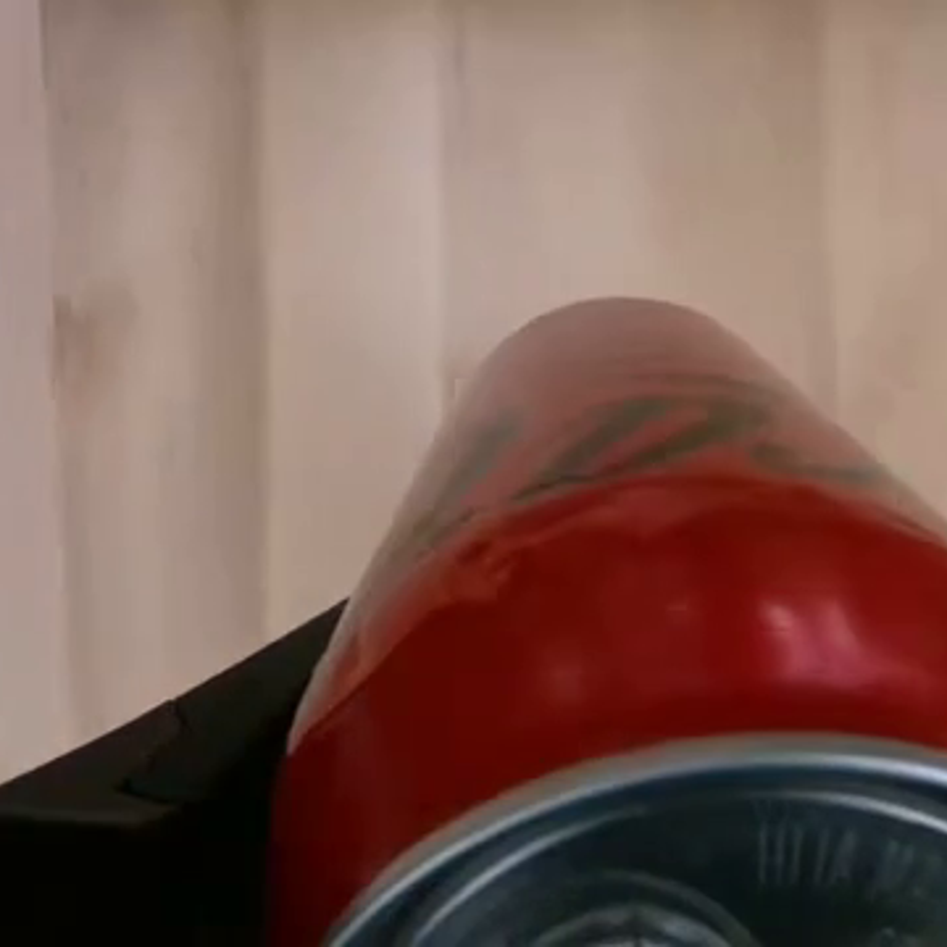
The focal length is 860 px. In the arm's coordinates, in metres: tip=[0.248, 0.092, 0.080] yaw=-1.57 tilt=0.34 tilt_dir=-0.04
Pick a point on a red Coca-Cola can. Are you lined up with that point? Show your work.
Red Coca-Cola can: at (701, 719)
Spot straight below the gripper: (658, 625)
Gap right in the picture ~ -0.003 m
Gap up in the picture ~ 0.004 m
Picture right, in the arm's axes = (cos(yaw), sin(yaw)) = (cos(-1.57), sin(-1.57)) = (0.001, -1.000)
Picture up, in the arm's axes = (-sin(yaw), cos(yaw)) = (1.000, 0.001)
Move = gap right * picture right + gap up * picture up = -0.003 * (0.001, -1.000) + 0.004 * (1.000, 0.001) = (0.004, 0.003) m
Target = tip + move = (0.248, 0.092) + (0.004, 0.003) = (0.252, 0.095) m
Distance to move = sqrt(0.004**2 + 0.003**2) = 0.005 m
Lined up (within 0.02 m)? 0.005 < 0.02, so yes
